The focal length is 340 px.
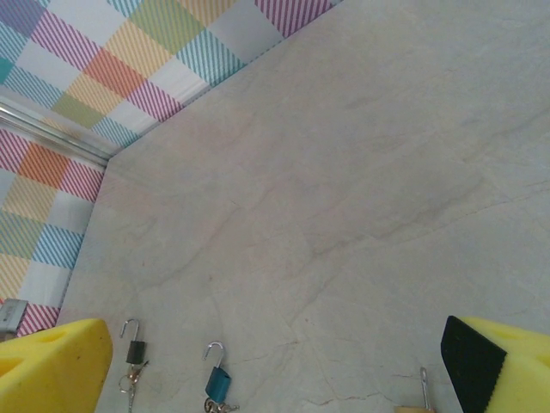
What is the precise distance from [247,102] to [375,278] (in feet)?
1.11

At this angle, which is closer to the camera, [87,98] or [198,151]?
[198,151]

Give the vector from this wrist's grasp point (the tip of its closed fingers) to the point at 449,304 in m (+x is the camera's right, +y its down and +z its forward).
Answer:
(0.122, 0.032, 0.139)

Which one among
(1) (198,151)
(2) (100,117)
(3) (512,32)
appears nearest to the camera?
(3) (512,32)

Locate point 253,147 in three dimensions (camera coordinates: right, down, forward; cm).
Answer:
(-2.4, -8.1, 45.6)

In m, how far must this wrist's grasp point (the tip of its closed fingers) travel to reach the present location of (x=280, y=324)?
0.24

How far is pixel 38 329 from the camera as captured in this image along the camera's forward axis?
0.71 meters

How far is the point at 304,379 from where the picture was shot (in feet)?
0.93

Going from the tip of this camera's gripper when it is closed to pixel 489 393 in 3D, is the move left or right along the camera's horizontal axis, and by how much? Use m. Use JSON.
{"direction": "right", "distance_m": 0.048}

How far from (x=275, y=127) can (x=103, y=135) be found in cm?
55.4

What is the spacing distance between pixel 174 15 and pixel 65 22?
0.615 ft

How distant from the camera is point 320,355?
28.1 cm

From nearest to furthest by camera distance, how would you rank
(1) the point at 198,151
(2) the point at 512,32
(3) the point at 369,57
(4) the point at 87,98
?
(2) the point at 512,32 < (3) the point at 369,57 < (1) the point at 198,151 < (4) the point at 87,98

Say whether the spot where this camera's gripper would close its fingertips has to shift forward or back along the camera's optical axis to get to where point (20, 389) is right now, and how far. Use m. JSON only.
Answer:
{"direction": "back", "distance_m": 0.030}

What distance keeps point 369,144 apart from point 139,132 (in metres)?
0.62

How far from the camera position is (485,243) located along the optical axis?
23.1 cm

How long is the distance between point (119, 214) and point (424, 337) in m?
0.62

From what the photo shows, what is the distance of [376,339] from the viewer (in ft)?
0.84

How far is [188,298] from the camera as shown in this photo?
429 millimetres

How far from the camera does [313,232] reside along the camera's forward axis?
33.5 cm

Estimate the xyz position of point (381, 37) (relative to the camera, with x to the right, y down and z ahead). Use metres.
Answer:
(0.122, -0.189, 0.372)

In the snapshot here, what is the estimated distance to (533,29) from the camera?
26.3cm

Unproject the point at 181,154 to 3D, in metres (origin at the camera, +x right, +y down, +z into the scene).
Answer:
(-0.156, -0.093, 0.591)

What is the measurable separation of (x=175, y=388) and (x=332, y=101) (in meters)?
0.37

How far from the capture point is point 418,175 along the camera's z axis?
0.28 m

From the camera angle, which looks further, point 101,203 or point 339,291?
point 101,203
